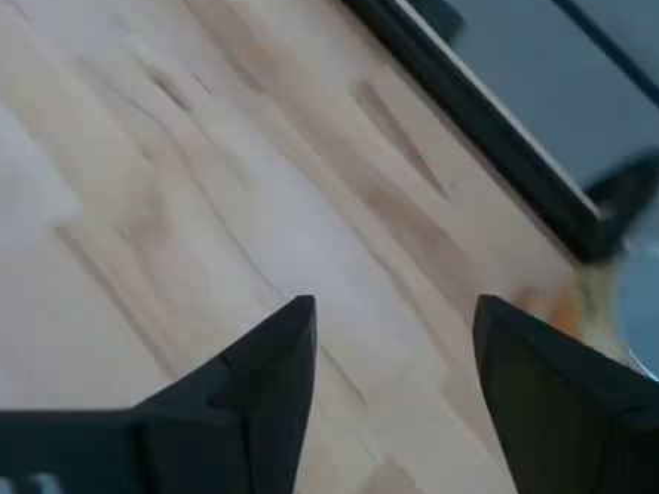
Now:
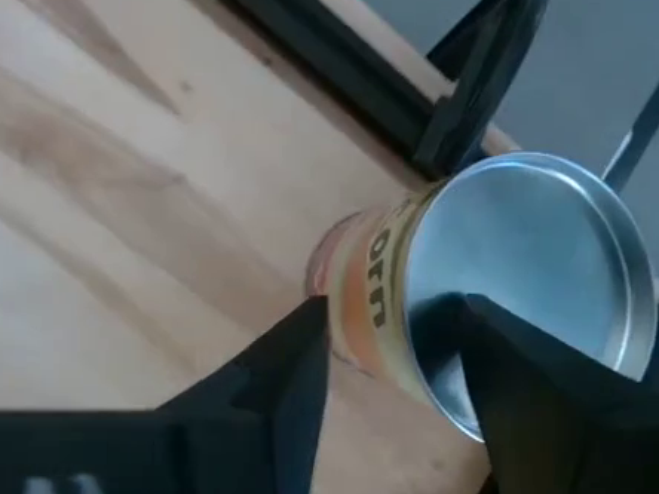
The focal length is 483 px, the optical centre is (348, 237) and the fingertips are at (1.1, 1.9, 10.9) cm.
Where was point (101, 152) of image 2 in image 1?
[408, 212]
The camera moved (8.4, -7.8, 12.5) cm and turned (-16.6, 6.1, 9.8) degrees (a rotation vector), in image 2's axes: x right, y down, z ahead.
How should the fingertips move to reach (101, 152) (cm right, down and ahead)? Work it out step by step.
Match in image 1: (408, 212)
Lens distortion: small
Corrected for the turn = (408, 212) rotated by (16.6, -6.1, -9.8) degrees = (340, 60)
Parallax in x = 340 - 101 = 239 px
Pixels from centre = 340 - 348 = -8 px
Depth = (focal length * move right - pixels from centre * move ahead) / parallax = (483 * 8.4 - (-8) * 12.5) / 239 = (4057.2 - (-100)) / 239 = 4157.2 / 239 = 17.4 cm
Right of the camera = (x - centre x) * depth / focal length = (101 - 348) * 17.4 / 483 = -8.9 cm
Down from the camera = (y - centre y) * depth / focal length = (152 - 237) * 17.4 / 483 = -3.1 cm
From the fingertips = (right, down, depth) - fingertips = (-8.9, -3.1, 17.4) - (1.1, 1.9, 10.9) = (-10.0, -5.0, 6.5) cm
If I closed now, would that point be between the fingertips? no
